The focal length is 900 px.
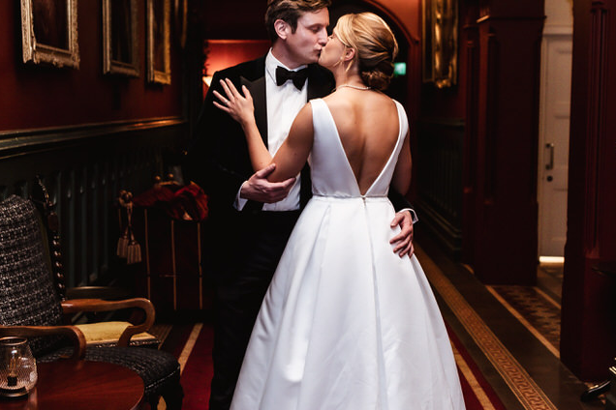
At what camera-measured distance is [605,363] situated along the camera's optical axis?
198 inches

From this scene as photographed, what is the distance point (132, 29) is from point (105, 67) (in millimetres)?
1033

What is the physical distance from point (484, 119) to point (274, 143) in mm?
4973

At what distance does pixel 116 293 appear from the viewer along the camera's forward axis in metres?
4.00

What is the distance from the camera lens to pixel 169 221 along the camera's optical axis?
19.7ft

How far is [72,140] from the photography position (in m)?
4.86

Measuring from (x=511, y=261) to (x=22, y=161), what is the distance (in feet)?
16.3

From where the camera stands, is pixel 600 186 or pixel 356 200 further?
pixel 600 186

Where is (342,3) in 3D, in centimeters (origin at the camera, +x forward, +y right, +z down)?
(1260, 48, -283)

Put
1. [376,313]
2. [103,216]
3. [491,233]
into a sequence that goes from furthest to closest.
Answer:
1. [491,233]
2. [103,216]
3. [376,313]

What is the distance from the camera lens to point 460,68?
30.0 feet

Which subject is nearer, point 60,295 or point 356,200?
point 356,200

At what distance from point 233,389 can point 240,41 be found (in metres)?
10.8

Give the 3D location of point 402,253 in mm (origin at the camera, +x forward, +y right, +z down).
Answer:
(3078, 319, 166)

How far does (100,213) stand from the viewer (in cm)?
588

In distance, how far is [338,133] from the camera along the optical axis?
9.80 feet

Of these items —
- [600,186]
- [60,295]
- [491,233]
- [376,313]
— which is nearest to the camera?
[376,313]

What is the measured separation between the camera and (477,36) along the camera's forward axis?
27.6 feet

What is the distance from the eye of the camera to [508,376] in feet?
16.9

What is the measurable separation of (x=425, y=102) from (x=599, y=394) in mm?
7721

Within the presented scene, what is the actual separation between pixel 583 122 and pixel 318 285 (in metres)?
2.59

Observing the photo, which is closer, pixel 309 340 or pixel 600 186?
pixel 309 340

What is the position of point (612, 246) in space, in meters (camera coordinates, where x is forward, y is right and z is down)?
(4.92, 1.63, 0.22)
